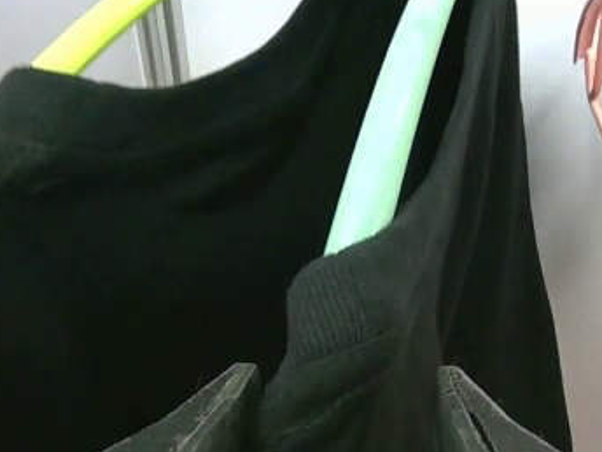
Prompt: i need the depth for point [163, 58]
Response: Approximately 652 mm.

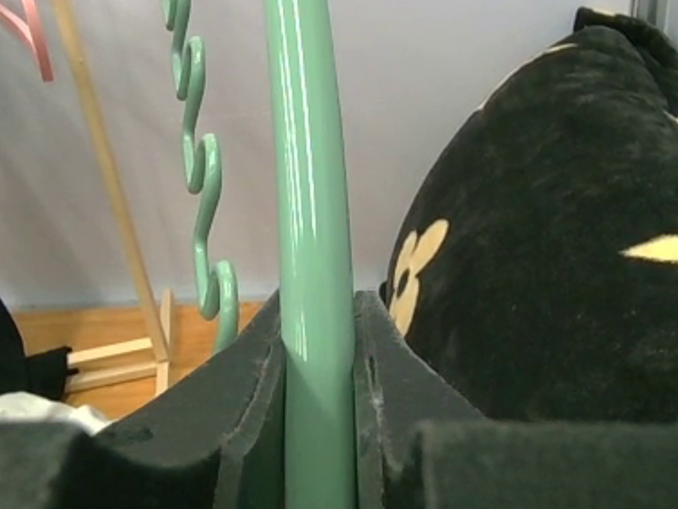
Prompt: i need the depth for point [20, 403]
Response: Approximately 624 mm.

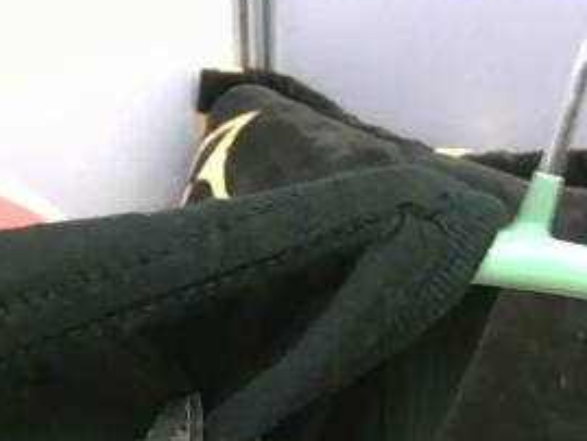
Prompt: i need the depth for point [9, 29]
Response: Approximately 631 mm.

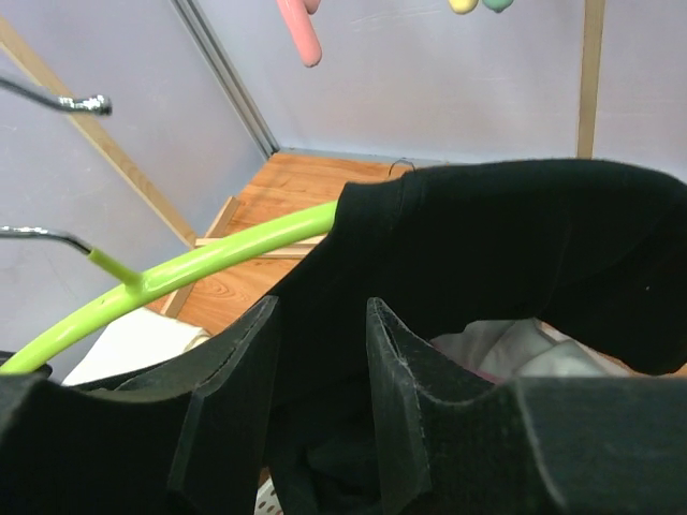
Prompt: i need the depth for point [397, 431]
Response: Approximately 73 mm.

